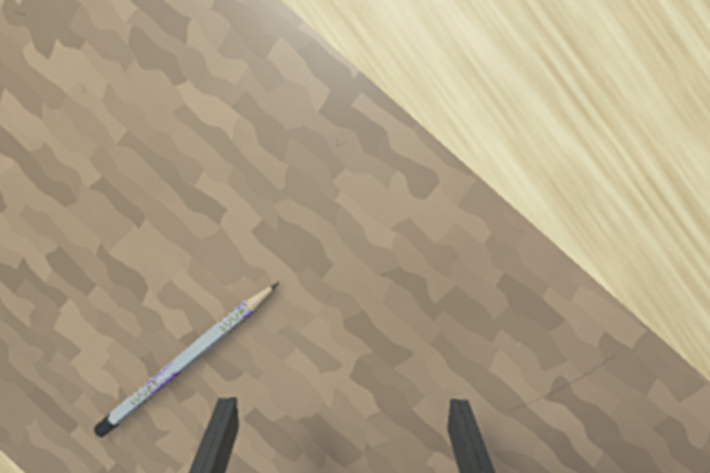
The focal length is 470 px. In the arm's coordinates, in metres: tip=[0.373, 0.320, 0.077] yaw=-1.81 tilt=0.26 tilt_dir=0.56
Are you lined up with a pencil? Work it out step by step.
Pencil: at (183, 362)
Where the gripper would land: (369, 346)
Gap right in the image ≈ -0.084 m
Gap up in the image ≈ -0.011 m
Image right, in the arm's axes = (cos(yaw), sin(yaw)) = (cos(-1.81), sin(-1.81)) = (-0.237, -0.972)
Image up, in the arm's axes = (-sin(yaw), cos(yaw)) = (0.972, -0.237)
Move = gap right × image right + gap up × image up = -0.084 × (-0.237, -0.972) + (-0.011) × (0.972, -0.237) = (0.009, 0.084) m
Target = tip + move = (0.373, 0.320) + (0.009, 0.084) = (0.382, 0.404) m
Distance to move = √(0.009² + 0.084²) = 0.084 m
Lined up (within 0.02 m)? 0.084 ≥ 0.02, so no
